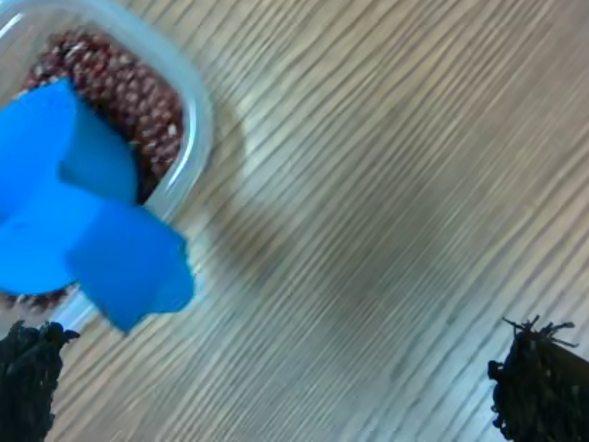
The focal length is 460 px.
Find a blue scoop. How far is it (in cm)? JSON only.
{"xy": [34, 224], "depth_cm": 15.1}
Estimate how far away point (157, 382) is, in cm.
26.2
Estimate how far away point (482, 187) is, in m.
0.26
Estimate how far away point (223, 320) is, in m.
0.26
